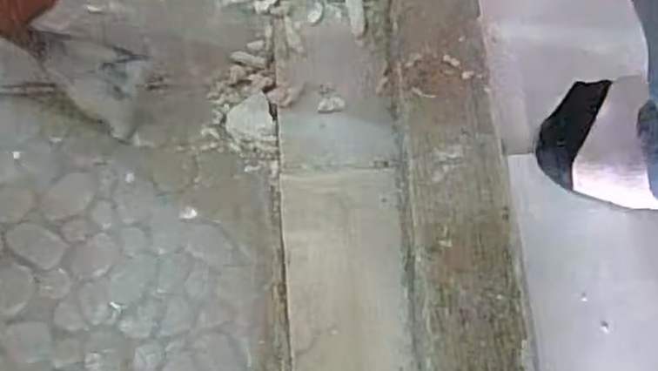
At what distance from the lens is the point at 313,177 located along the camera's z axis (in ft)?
1.650

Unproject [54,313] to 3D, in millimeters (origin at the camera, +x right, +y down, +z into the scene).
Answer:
(-186, 86, 474)

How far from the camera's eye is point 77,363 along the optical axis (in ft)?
1.526

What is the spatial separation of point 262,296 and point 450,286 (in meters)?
0.134

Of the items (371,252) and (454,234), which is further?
(371,252)

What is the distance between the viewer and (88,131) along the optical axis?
520mm

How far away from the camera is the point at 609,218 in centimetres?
50.0

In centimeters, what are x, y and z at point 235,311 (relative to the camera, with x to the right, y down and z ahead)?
(-6.5, 8.7, 48.2)

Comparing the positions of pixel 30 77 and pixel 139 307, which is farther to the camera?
pixel 30 77

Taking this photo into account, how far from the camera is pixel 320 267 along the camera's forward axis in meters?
0.480

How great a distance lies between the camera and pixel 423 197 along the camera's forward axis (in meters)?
0.451

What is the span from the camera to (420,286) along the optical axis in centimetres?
43.3

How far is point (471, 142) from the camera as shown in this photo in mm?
467

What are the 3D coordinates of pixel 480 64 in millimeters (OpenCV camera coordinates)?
(105, -84, 488)

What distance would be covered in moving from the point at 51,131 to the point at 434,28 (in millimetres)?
291

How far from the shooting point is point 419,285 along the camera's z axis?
1.423 feet

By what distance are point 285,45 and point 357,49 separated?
5.5 cm

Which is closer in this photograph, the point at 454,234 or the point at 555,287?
the point at 454,234

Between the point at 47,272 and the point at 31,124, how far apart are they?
0.115m

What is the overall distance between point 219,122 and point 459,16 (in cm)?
19.2
